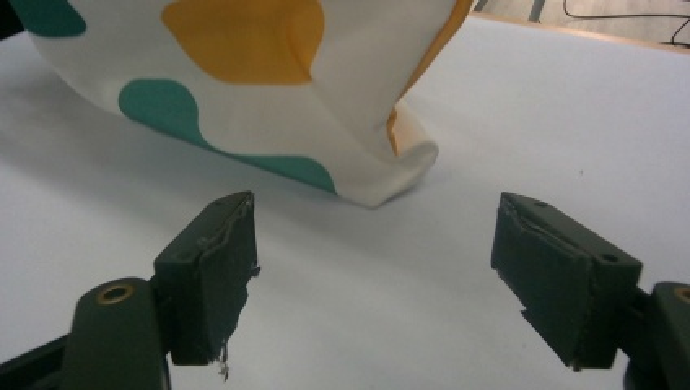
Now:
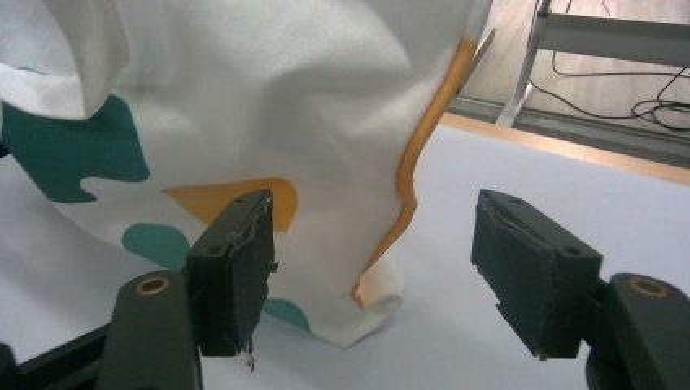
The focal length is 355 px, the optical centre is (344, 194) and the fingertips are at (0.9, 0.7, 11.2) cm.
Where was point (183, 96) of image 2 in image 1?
out of view
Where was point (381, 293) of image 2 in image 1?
[417, 139]
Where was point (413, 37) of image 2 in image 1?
out of view
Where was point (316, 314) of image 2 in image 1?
[340, 169]
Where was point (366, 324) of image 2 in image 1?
[397, 180]
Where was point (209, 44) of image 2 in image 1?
out of view
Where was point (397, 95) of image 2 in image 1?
out of view
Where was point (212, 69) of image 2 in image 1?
out of view
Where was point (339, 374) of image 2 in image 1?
[366, 232]
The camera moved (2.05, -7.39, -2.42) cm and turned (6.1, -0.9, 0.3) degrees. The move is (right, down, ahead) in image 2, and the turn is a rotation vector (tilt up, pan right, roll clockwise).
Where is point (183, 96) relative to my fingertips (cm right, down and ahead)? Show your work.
In image 1: out of view, so can't triangulate
Depth ~ 15.0 cm
Right of the camera = (x - centre x) * depth / focal length = (183 - 344) * 15.0 / 355 = -6.8 cm
Down from the camera = (y - centre y) * depth / focal length = (96 - 194) * 15.0 / 355 = -4.1 cm
From the fingertips = (right, down, depth) - fingertips = (-6.8, -4.1, 15.0) - (0.9, 0.7, 11.2) = (-7.7, -4.8, 3.8) cm
Between the fingers? no
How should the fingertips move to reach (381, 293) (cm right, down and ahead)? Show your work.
In image 1: (417, 139)
Lens distortion: small
Without the rotation = (417, 139) rotated by (-6.1, 0.9, -0.3) degrees = (422, 177)
Parallax in y = 177 - 293 = -116 px
Pixels from centre = 177 - 194 = -17 px
Depth = (focal length * move down - pixels from centre * move ahead) / parallax = (355 * (-7.39) - (-17) * (-2.42)) / (-116) = (-2623.45 - 41.14) / (-116) = -2664.59 / (-116) = 23.0 cm
Right of the camera = (x - centre x) * depth / focal length = (381 - 344) * 23.0 / 355 = 2.4 cm
Down from the camera = (y - centre y) * depth / focal length = (293 - 194) * 23.0 / 355 = 6.4 cm
From the fingertips = (right, down, depth) - fingertips = (2.4, 6.4, 23.0) - (0.9, 0.7, 11.2) = (1.5, 5.7, 11.8) cm
Between the fingers? no
